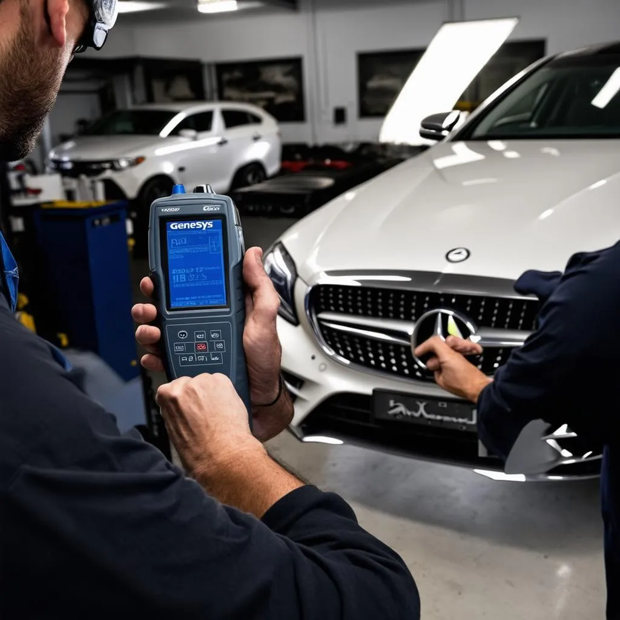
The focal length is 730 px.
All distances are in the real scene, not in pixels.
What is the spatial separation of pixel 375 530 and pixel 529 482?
1.84 feet

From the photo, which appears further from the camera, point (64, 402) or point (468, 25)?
point (468, 25)

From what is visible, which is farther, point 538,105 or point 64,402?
point 538,105

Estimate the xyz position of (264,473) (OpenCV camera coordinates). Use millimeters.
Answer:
(-39, 141, 627)

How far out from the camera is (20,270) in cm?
328

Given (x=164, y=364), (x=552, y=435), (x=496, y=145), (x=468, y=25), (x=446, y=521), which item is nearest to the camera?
(x=164, y=364)

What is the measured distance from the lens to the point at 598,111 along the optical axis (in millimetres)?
2811

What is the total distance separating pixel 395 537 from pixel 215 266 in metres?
1.44

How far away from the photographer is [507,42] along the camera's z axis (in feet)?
34.8

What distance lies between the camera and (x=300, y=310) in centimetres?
215

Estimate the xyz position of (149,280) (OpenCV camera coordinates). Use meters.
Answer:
(-0.19, -0.04, 0.86)

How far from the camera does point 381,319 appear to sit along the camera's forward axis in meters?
2.02

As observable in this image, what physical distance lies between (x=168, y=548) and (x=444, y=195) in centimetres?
196

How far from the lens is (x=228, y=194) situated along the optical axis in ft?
22.9

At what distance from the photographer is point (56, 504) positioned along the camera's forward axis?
44 cm

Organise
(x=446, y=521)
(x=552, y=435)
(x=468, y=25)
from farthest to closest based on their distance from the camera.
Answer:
(x=468, y=25)
(x=446, y=521)
(x=552, y=435)

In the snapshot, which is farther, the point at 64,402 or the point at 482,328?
the point at 482,328

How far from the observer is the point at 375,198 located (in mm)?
2395

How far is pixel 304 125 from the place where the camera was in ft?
41.1

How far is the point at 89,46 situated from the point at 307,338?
1.50m

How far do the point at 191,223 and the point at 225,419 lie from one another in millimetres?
303

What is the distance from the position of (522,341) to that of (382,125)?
10207 mm

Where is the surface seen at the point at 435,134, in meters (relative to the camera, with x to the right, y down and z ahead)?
(0.53, -0.75, 3.09)
